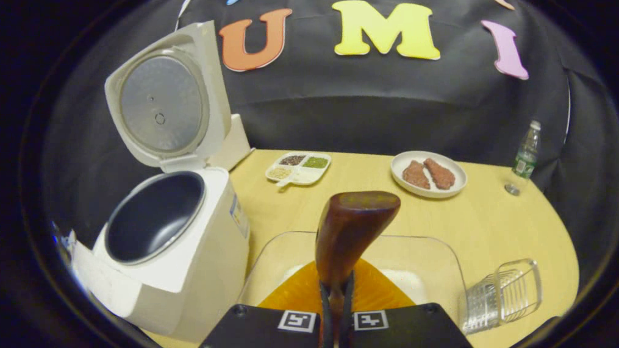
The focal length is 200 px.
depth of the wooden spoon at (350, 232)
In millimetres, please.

Somewhere near 77 mm.

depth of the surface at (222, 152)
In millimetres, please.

It's roughly 549 mm from the lens.

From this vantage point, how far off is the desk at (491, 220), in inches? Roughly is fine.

Maybe 10 in.

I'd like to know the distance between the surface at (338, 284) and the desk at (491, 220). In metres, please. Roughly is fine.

I get 0.40 m.

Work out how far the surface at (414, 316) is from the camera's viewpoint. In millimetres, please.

Its depth is about 50 mm.

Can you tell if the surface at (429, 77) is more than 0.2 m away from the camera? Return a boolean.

True

